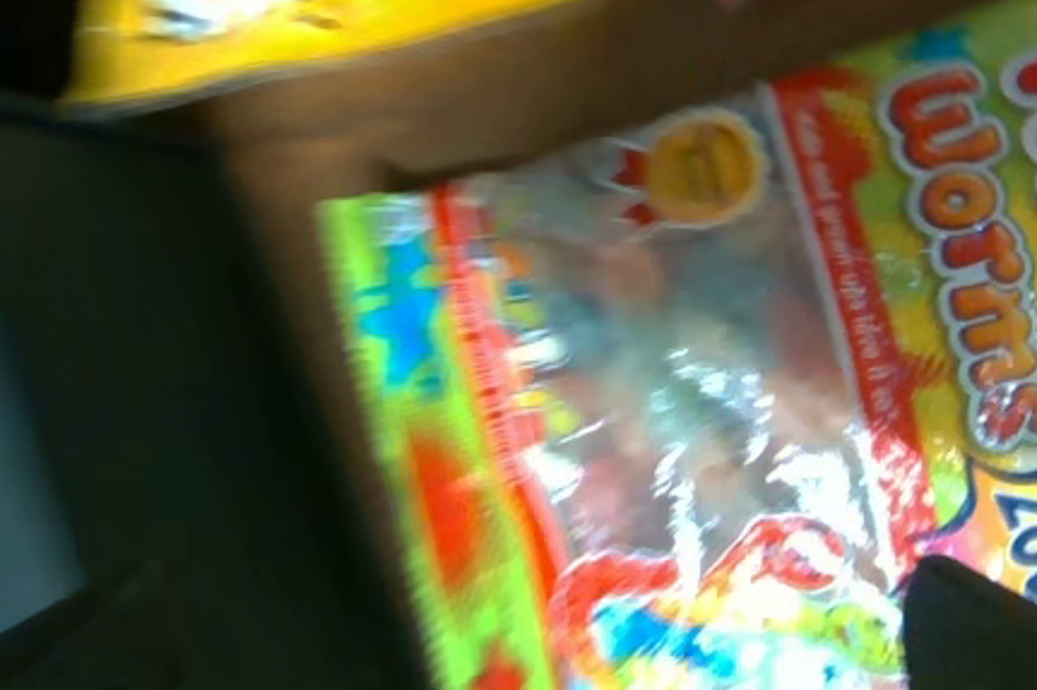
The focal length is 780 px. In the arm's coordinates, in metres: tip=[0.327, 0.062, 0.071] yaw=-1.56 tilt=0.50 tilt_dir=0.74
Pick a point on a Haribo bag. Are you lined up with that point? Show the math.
Haribo bag: at (862, 325)
Spot straight below the gripper: (637, 492)
Error right in the picture ≈ 0.040 m
Error up in the picture ≈ 0.034 m
Picture right, in the arm's axes = (cos(yaw), sin(yaw)) = (cos(-1.56), sin(-1.56)) = (0.011, -1.000)
Picture up, in the arm's axes = (-sin(yaw), cos(yaw)) = (1.000, 0.011)
Move = error right * picture right + error up * picture up = 0.040 * (0.011, -1.000) + 0.034 * (1.000, 0.011) = (0.034, -0.040) m
New position = tip + move = (0.327, 0.062) + (0.034, -0.040) = (0.361, 0.022) m
Distance to move = sqrt(0.034^2 + (-0.040)^2) = 0.052 m
Lined up (within 0.02 m)? 0.052 >= 0.02, so no
